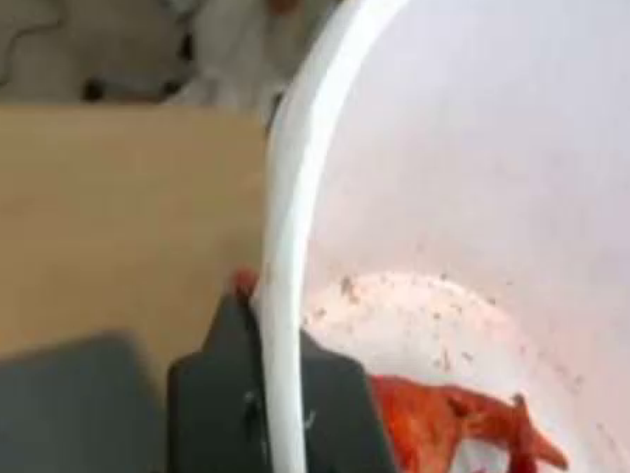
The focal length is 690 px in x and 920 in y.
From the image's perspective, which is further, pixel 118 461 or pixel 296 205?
pixel 118 461

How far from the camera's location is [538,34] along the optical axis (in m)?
0.207

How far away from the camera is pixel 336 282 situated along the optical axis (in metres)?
0.219

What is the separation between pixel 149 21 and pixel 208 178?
2.371 meters

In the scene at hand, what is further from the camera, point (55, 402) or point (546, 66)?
point (55, 402)

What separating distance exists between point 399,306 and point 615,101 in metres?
0.075

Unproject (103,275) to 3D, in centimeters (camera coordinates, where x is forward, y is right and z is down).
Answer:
(60.2, -19.2, 2.6)

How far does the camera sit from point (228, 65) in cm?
200.6

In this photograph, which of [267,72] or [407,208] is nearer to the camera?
[407,208]

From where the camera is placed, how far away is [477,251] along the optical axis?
0.786 feet

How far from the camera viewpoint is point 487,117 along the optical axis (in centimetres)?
21.6

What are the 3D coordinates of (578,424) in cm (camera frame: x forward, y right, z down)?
(24.2, 8.7, 4.8)

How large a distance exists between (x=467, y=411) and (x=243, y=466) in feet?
0.403

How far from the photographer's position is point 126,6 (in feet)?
9.813

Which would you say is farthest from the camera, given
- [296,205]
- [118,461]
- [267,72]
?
[267,72]

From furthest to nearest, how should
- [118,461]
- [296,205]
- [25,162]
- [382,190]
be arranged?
1. [25,162]
2. [118,461]
3. [382,190]
4. [296,205]

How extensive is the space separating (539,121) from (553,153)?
1.1 cm

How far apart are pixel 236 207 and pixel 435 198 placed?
23.13 inches

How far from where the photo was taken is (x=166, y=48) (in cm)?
291.2

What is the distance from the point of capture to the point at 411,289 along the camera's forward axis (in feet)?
0.768

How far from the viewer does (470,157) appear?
22.1 cm

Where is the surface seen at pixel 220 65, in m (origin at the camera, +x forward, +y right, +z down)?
(2.011, -0.278, -0.369)
